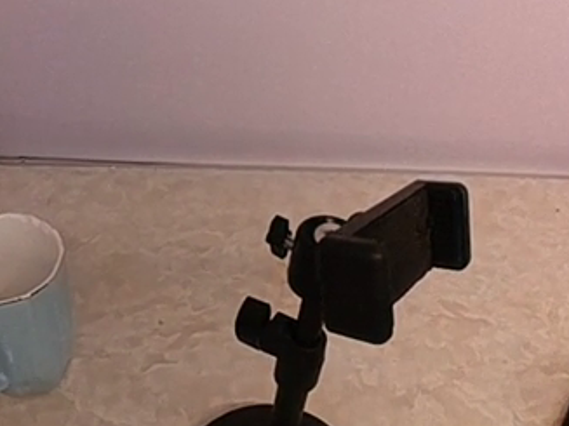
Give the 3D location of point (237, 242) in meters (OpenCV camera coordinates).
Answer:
(-0.042, 0.026, 0.549)

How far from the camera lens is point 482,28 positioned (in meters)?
0.607

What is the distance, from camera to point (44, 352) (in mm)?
360

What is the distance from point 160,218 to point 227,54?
175mm

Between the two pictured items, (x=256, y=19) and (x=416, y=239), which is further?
(x=256, y=19)

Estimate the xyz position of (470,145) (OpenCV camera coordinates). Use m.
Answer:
(0.218, -0.077, 0.695)

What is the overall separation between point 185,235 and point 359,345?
187 millimetres

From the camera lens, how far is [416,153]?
69.4cm

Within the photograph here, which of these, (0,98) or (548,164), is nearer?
(0,98)

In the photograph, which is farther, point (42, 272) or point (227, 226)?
point (227, 226)

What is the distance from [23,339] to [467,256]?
10.09 inches

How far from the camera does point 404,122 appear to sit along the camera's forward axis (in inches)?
26.27

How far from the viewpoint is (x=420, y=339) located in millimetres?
482

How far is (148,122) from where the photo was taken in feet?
2.074

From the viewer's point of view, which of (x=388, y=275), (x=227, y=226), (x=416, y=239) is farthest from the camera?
(x=227, y=226)

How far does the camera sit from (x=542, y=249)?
591mm

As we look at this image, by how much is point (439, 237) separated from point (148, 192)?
1.327 feet

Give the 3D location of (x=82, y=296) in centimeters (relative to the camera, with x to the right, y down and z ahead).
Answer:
(-16.2, 6.8, 47.5)

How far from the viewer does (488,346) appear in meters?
0.483

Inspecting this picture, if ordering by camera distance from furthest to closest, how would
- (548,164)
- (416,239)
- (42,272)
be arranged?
(548,164)
(42,272)
(416,239)

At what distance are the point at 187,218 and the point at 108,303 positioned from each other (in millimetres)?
128

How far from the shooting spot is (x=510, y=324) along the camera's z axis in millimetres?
506

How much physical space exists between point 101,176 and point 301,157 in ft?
0.718
